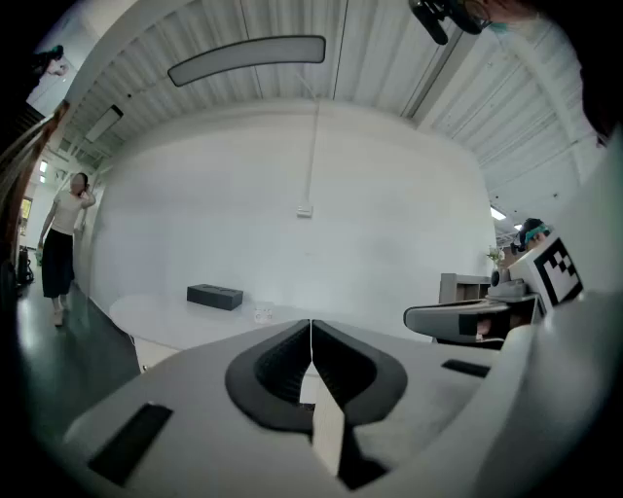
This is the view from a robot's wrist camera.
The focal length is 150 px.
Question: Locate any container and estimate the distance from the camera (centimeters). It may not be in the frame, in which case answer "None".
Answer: column 263, row 313, 52.3 cm

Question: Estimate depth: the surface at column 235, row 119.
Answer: Roughly 102.1 cm

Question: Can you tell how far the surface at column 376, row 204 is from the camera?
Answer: Roughly 92.9 cm

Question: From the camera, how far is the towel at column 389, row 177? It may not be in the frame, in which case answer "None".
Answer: None

